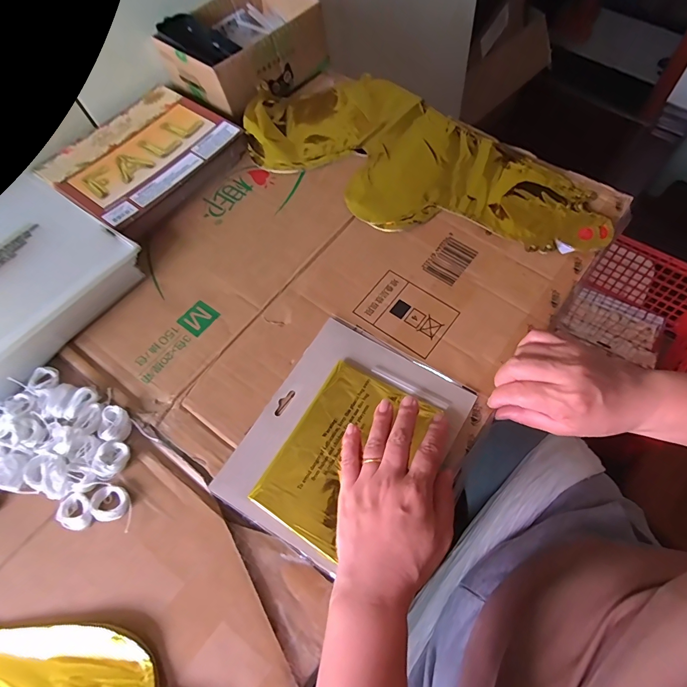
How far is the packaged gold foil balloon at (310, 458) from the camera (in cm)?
34.5
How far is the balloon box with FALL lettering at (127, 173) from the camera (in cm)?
46.8
